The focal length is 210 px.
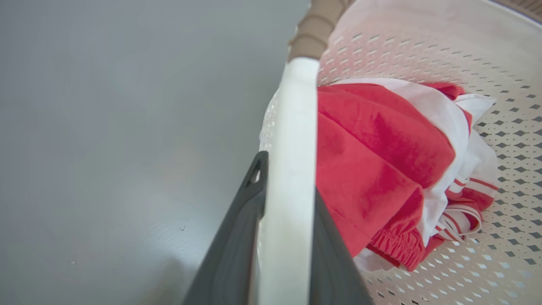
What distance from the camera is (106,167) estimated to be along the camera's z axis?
20.6 cm

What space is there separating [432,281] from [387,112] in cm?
17.4

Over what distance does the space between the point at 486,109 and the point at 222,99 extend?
0.268 meters

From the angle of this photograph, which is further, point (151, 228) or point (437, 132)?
point (151, 228)

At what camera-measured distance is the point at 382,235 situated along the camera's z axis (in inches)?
5.75

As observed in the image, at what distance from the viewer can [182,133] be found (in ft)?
0.697

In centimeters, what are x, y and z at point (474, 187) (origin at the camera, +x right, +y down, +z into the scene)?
(21.0, 4.3, 20.4)

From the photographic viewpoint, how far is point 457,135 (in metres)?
0.161

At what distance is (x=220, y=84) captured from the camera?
222mm

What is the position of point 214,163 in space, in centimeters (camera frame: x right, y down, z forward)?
(-6.0, 1.9, 22.4)

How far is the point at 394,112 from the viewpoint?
0.158 metres

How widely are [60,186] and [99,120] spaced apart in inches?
3.07

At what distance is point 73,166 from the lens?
0.201 m

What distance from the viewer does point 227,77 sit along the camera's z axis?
225mm

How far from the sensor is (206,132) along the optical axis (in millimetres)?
218

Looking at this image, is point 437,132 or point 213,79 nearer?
point 437,132

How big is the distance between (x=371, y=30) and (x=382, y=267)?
201 mm

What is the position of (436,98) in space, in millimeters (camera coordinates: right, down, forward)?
(143, -41, 174)

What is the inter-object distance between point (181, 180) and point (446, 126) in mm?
247
